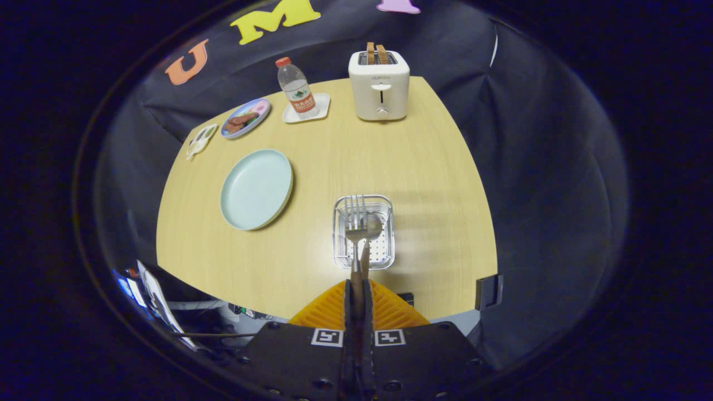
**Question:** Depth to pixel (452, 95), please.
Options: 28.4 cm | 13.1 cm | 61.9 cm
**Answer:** 61.9 cm

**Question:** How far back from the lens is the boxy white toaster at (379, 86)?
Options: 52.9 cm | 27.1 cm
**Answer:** 27.1 cm

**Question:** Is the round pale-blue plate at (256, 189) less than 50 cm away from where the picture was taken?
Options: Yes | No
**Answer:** Yes

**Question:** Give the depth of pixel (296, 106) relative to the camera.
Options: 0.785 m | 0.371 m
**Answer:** 0.371 m

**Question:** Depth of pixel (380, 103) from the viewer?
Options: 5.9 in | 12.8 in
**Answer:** 12.8 in

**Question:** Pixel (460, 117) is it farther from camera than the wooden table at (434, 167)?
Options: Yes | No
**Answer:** Yes

